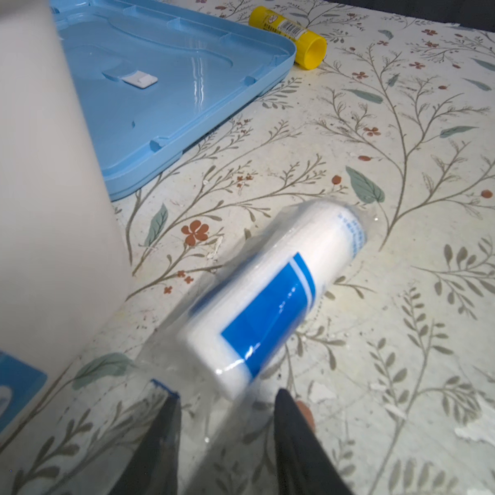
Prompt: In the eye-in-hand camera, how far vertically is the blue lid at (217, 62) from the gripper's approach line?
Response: Roughly 11.6 centimeters up.

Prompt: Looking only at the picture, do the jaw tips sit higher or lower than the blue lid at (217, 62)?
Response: In the picture, the jaw tips appear lower than the blue lid at (217, 62).

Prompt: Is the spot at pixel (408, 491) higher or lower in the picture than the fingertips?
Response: In the picture, the spot at pixel (408, 491) appears lower than the fingertips.

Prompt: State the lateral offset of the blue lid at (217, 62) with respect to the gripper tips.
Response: About 0.6 centimeters left, I think.

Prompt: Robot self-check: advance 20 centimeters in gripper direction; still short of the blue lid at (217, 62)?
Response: Yes

